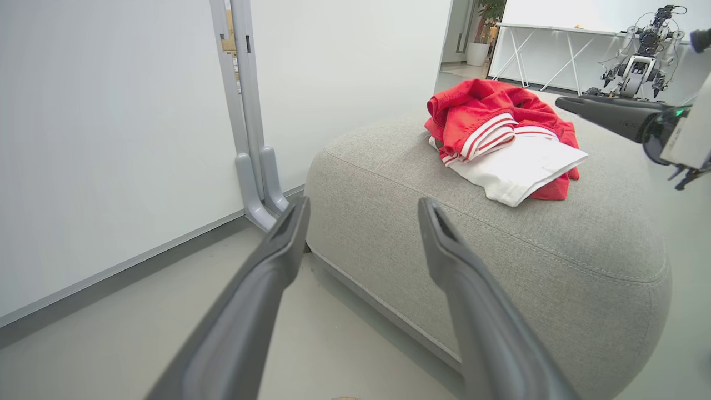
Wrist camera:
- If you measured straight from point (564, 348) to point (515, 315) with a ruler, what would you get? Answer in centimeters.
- Approx. 33.4 centimeters.
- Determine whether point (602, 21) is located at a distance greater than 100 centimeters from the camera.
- Yes.
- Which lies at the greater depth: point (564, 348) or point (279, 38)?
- Point (279, 38).
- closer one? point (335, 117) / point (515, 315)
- Point (515, 315).
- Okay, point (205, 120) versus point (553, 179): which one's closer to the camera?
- Point (553, 179).
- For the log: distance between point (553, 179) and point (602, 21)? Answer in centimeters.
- Approx. 367.8 centimeters.
